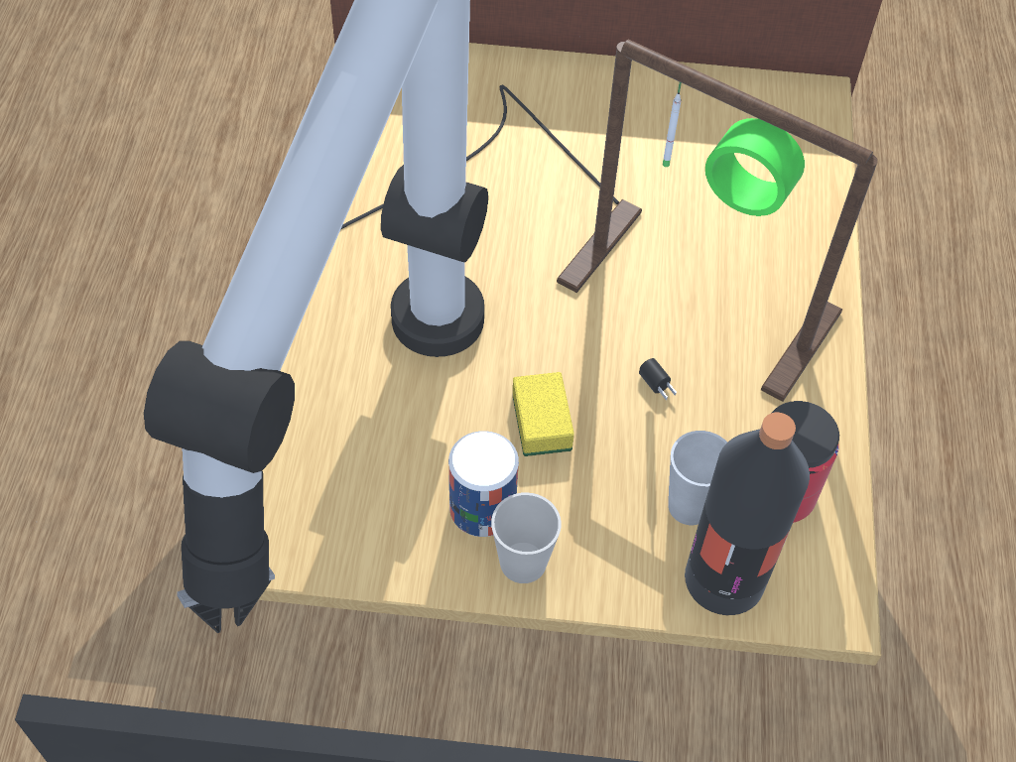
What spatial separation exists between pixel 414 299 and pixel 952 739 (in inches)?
47.66

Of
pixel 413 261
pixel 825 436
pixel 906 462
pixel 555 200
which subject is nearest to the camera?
pixel 825 436

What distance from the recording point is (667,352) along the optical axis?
5.461ft

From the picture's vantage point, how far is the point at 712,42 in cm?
191.5

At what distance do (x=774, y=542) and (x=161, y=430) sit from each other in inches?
23.58

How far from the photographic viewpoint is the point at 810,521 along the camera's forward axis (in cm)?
153.9

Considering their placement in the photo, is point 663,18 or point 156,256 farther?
point 156,256

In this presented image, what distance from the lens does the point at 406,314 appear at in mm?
1643

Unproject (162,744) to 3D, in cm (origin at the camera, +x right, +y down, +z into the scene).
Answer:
(-25.6, 26.9, 101.4)

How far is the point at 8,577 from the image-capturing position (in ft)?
7.587

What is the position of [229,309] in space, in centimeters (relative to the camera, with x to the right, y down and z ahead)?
(-22.9, -5.9, 112.7)

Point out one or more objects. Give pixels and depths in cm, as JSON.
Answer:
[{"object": "cup", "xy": [525, 533], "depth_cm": 149.7}]

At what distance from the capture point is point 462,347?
1648mm

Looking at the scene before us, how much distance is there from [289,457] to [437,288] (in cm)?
25.7

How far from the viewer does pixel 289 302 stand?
44.58 inches

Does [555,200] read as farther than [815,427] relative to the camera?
Yes

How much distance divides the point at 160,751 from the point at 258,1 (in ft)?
7.930

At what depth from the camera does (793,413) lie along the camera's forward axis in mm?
1458
